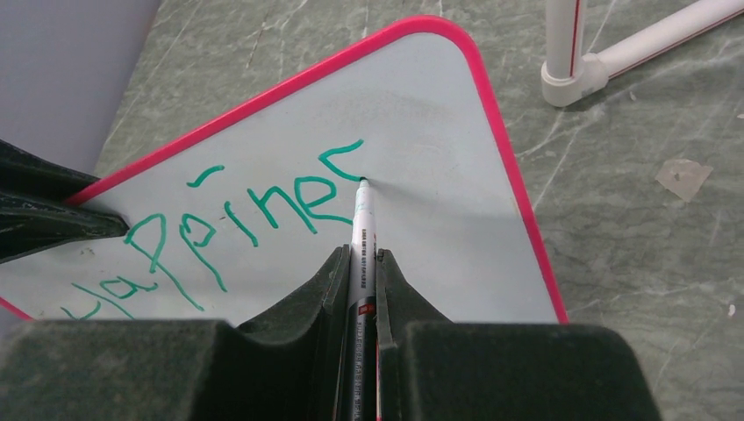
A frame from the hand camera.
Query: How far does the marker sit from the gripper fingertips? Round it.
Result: 5 cm
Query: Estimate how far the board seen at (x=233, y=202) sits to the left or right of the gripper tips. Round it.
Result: left 7 cm
